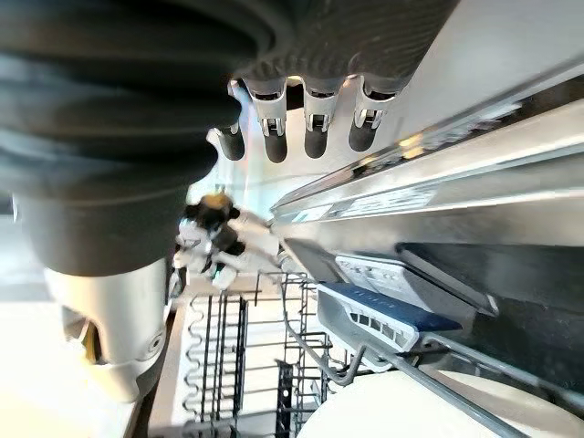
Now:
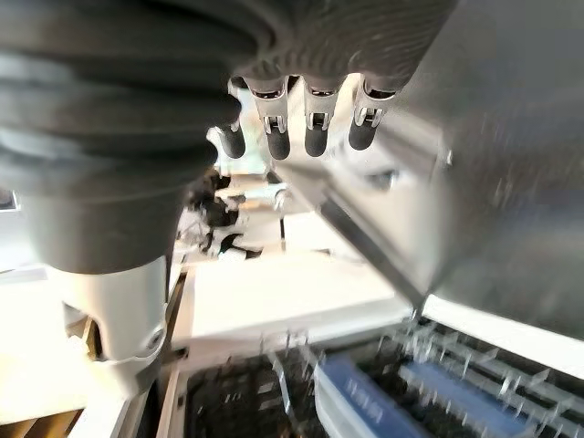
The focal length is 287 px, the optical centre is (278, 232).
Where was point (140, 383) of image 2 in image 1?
on the gripper
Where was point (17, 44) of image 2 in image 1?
on the gripper
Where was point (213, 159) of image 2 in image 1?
on the gripper
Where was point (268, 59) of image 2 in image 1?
on the gripper
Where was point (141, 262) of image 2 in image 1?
on the gripper
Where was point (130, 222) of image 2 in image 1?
on the gripper
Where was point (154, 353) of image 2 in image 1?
on the gripper
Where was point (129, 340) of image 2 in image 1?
on the gripper
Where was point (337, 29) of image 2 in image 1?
on the gripper
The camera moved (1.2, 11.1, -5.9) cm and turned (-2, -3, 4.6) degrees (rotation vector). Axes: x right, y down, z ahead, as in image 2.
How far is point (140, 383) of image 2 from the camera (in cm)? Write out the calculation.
Match in image 1: it moves with the camera, so can't triangulate
Estimated depth ≈ 10.1 cm
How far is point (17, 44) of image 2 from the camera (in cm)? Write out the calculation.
Match in image 1: it moves with the camera, so can't triangulate
Estimated depth ≈ 4.0 cm
